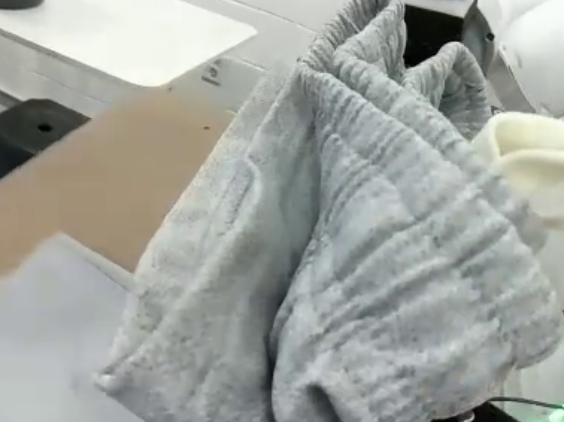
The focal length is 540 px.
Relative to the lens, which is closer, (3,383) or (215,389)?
(215,389)

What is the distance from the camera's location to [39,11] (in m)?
1.00

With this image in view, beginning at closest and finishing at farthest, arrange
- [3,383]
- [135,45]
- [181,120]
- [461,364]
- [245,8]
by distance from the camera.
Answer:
[461,364], [3,383], [181,120], [135,45], [245,8]

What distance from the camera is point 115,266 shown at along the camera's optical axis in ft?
1.72

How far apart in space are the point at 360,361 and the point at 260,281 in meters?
0.03

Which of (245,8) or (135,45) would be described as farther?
(245,8)

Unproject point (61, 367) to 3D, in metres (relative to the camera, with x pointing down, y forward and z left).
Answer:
(0.132, 0.410, 0.181)

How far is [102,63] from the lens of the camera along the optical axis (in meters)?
0.89

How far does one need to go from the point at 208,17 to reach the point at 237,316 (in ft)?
4.21

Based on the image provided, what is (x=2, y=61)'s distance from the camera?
1804 millimetres

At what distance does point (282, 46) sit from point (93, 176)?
1185mm

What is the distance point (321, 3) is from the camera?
1606 millimetres

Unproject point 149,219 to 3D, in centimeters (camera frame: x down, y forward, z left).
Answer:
(1.1, 59.9, 14.9)

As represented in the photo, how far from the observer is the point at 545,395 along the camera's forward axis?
711mm

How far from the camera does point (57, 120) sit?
1.21 meters

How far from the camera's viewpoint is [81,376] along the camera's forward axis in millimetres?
411

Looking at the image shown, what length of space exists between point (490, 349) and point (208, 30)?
1206mm
